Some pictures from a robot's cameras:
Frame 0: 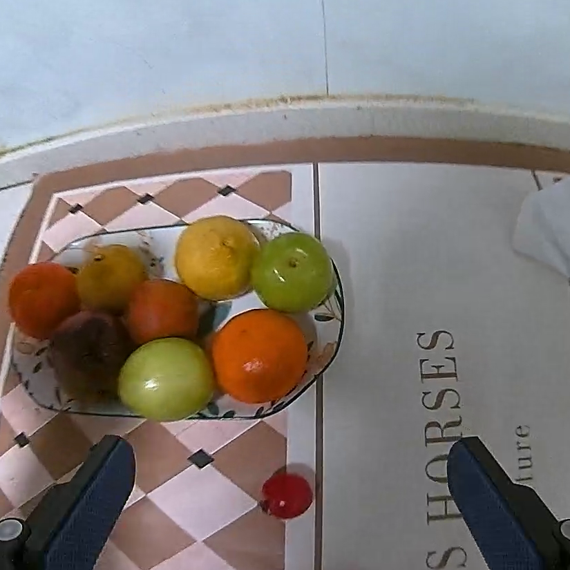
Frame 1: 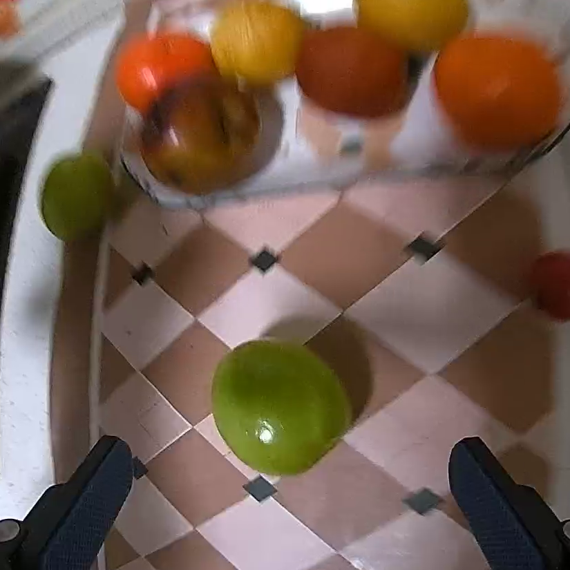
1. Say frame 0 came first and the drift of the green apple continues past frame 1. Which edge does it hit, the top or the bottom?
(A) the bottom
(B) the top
A
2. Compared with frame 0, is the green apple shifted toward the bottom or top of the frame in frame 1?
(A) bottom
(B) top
A
